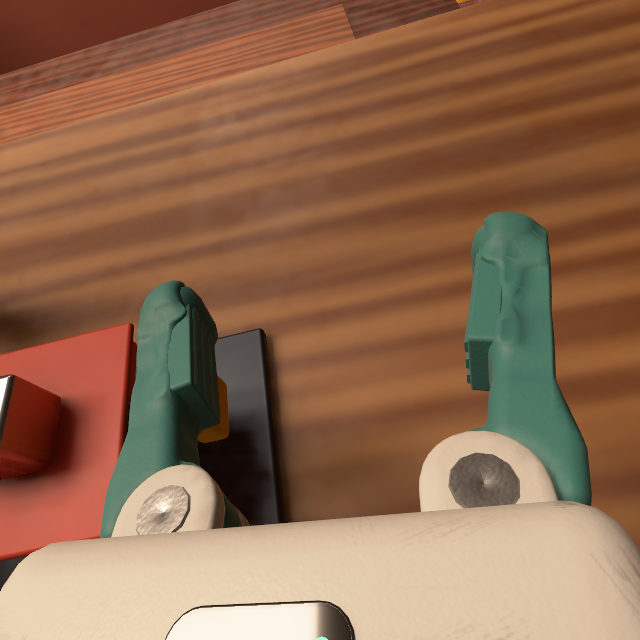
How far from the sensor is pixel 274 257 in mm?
252

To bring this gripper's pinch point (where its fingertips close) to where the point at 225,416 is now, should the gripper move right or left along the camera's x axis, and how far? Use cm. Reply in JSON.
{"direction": "left", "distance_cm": 3.4}

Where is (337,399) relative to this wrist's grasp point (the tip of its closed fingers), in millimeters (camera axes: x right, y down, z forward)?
(4, 48, 81)

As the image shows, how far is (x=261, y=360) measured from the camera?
212 mm

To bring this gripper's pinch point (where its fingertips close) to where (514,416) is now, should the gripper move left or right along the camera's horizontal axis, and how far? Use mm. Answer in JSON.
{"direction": "right", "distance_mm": 27}

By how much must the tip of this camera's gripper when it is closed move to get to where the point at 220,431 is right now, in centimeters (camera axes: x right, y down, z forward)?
(-3.4, 4.6, 1.5)

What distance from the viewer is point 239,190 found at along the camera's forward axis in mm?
285

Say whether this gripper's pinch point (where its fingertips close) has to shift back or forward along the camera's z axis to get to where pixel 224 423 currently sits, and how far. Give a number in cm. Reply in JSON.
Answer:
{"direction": "forward", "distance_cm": 1.8}

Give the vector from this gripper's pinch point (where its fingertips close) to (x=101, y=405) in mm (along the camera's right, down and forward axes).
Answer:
(-74, 38, 19)

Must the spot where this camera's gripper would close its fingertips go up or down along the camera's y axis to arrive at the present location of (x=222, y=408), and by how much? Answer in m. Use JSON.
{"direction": "down", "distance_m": 0.039}

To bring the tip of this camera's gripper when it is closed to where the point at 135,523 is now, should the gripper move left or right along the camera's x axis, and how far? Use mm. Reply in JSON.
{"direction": "left", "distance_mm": 33}

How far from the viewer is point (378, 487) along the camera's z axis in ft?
0.596

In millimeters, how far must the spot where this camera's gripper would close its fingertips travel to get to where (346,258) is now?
122

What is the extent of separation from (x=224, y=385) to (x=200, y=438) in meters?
0.019

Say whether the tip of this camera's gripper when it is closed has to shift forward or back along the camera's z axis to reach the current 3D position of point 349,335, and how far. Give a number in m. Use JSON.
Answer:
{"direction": "forward", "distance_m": 0.096}

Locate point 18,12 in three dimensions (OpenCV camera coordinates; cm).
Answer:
(-107.8, -109.9, 158.3)

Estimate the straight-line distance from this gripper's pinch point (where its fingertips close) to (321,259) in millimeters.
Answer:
124

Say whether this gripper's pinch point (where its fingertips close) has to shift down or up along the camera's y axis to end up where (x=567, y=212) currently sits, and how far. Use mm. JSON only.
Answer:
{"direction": "up", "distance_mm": 44}
